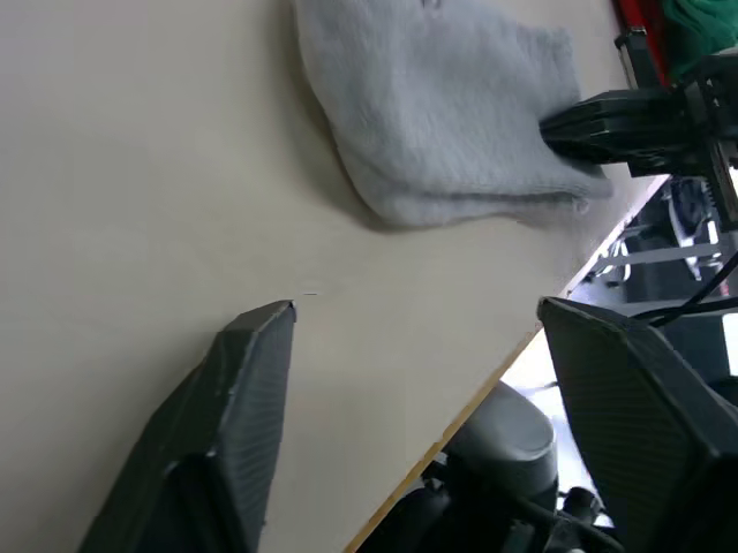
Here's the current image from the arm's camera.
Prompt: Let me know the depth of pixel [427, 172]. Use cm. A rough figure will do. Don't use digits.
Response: Twelve centimetres.

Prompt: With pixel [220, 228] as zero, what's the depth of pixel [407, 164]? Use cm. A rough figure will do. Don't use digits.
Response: Two centimetres.

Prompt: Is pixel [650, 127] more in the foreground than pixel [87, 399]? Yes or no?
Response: No.

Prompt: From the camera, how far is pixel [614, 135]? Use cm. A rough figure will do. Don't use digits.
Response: Twenty centimetres.

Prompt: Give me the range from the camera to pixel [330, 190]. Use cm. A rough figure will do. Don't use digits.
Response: Twelve centimetres.

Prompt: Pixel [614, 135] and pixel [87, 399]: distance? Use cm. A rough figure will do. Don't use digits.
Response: Twenty-two centimetres.

